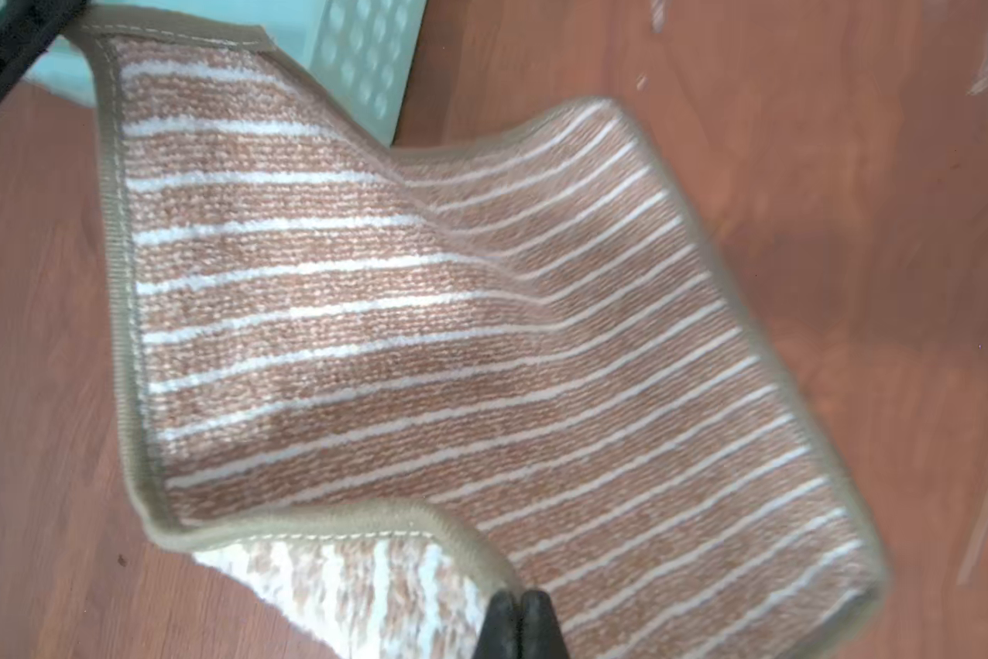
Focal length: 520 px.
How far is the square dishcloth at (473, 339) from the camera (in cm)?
18.8
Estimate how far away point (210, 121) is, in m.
0.154
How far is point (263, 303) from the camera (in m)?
0.151
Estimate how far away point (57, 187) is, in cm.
37.2
